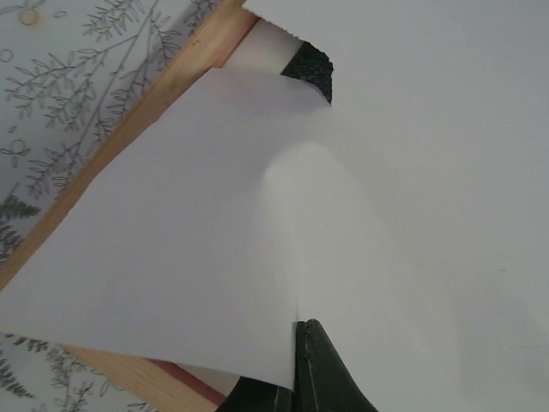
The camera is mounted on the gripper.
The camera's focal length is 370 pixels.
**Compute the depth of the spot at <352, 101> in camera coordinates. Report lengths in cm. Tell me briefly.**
About 19.6 cm from the camera.

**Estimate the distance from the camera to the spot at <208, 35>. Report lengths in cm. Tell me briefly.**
I'd estimate 17.6 cm.

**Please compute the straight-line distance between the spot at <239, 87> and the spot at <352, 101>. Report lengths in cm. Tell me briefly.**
About 6.1 cm apart.

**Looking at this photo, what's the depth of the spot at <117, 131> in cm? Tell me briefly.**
It's about 17.3 cm away.

